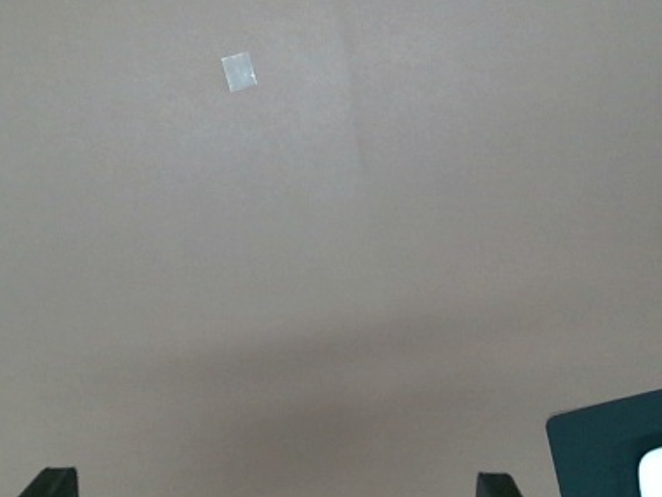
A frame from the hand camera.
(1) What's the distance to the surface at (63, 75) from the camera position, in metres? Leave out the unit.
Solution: 0.574
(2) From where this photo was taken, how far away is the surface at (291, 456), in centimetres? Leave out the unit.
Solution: 61.3
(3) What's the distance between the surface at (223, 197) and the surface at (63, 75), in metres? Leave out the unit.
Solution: 0.173
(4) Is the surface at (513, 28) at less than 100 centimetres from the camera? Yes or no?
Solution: yes
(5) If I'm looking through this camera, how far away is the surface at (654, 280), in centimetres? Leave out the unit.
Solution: 59.9
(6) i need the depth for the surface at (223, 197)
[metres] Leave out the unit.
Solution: 0.587
